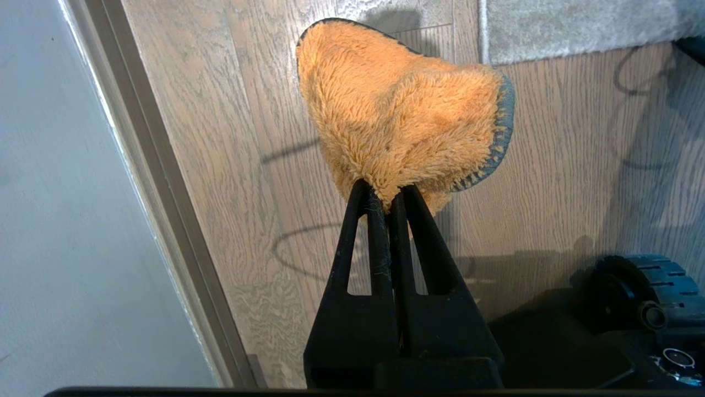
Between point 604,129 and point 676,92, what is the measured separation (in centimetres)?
8.3

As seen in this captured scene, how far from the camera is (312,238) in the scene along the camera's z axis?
1.715 feet

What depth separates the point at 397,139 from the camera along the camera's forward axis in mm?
130

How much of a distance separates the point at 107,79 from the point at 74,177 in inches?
4.44

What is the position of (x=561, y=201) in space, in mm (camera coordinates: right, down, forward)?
(283, -4, 486)

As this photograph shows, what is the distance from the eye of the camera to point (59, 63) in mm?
334

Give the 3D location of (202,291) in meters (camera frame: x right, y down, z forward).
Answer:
(-0.214, 0.123, 0.511)

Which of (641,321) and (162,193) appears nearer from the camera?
(641,321)

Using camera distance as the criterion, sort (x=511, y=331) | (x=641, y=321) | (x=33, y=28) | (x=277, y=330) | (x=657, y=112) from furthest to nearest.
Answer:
(x=277, y=330) > (x=511, y=331) > (x=657, y=112) > (x=641, y=321) > (x=33, y=28)

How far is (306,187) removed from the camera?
1.607 ft

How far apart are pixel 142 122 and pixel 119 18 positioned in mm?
114

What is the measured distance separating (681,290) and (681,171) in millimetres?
159

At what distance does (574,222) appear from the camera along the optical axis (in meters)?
0.498

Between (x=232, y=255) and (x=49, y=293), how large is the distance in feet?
0.802

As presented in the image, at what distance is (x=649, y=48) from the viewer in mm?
405

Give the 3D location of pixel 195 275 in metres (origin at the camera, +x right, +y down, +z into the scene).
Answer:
(-0.217, 0.097, 0.496)

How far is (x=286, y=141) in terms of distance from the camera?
0.465 m

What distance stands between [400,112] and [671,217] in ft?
1.819

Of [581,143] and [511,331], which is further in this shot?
[511,331]

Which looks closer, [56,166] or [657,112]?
[56,166]

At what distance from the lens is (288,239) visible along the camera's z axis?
52.3 centimetres

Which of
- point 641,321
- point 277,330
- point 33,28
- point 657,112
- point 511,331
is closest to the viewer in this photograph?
point 33,28

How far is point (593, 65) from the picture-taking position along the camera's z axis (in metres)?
0.415
